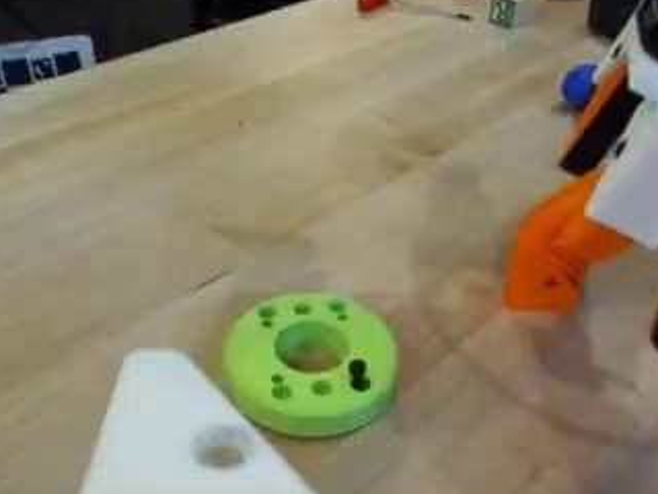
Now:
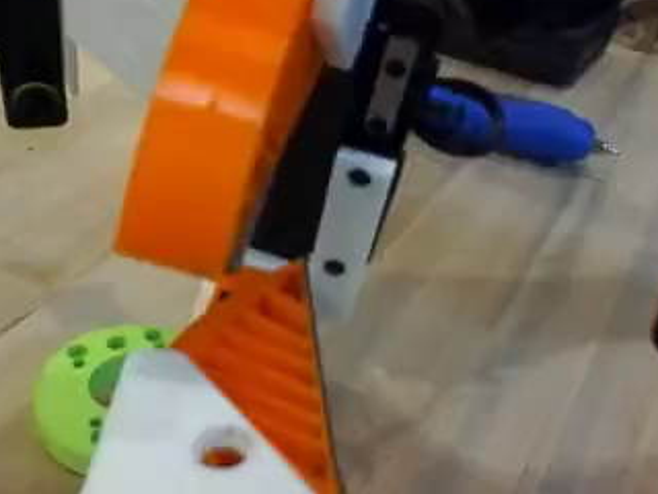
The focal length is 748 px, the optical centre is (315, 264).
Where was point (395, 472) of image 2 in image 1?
[562, 477]
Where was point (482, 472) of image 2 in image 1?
[656, 493]
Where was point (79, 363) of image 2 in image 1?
[267, 323]
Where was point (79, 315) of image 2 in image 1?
[273, 279]
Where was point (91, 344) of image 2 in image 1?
[280, 307]
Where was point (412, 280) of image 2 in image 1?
[601, 287]
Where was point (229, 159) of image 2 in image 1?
moved
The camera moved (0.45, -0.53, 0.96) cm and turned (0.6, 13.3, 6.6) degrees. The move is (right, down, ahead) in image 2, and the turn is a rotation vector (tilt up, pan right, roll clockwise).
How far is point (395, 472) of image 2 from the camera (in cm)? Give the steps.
Match in image 1: (562, 477)
Lens distortion: small
With the camera's turn undone = (562, 477) rotated by (-0.6, -13.3, -6.6) degrees = (403, 456)
Parallax in y = 456 - 472 = -16 px
Pixels from centre = 456 - 264 = 192 px
Depth = (focal length · move down - pixels from centre · move ahead) / parallax = (748 · (-0.53) - 192 · 0.96) / (-16) = (-396.44 - 184.32) / (-16) = -580.76 / (-16) = 36.3 cm
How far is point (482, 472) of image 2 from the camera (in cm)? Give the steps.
Match in image 1: (656, 493)
Lens distortion: small
With the camera's turn undone = (656, 493) rotated by (-0.6, -13.3, -6.6) degrees = (486, 456)
Parallax in y = 456 - 472 = -16 px
Pixels from centre = 456 - 264 = 192 px
Depth = (focal length · move down - pixels from centre · move ahead) / parallax = (748 · (-0.53) - 192 · 0.96) / (-16) = (-396.44 - 184.32) / (-16) = -580.76 / (-16) = 36.3 cm
